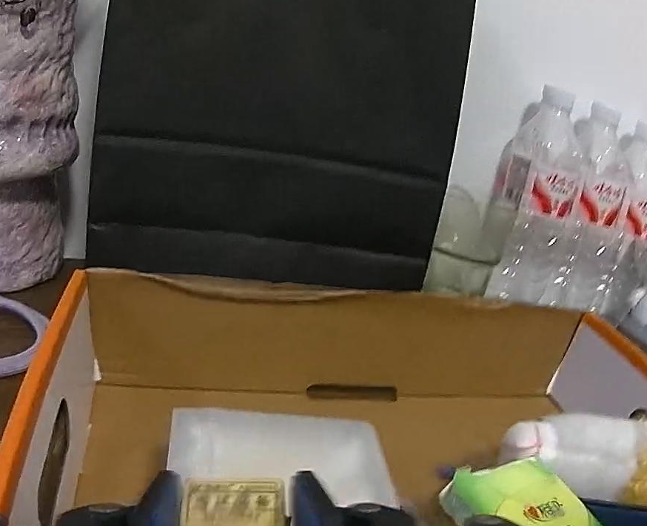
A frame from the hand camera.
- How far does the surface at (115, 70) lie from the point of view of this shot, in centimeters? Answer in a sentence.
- The z-distance from the camera to the surface at (115, 70) is 34.3 cm.
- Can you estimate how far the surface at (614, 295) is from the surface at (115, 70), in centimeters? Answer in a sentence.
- The 3D distance between the surface at (115, 70) and the surface at (614, 295) comes to 54.4 cm.
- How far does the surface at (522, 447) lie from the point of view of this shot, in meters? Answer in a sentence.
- Relative to the camera, the surface at (522, 447) sits at a depth of 0.222 m.
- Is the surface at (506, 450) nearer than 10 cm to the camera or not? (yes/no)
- No
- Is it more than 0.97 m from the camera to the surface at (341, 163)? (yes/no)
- No
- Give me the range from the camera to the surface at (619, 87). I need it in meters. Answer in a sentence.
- The distance between the lens and the surface at (619, 87) is 0.525 m.
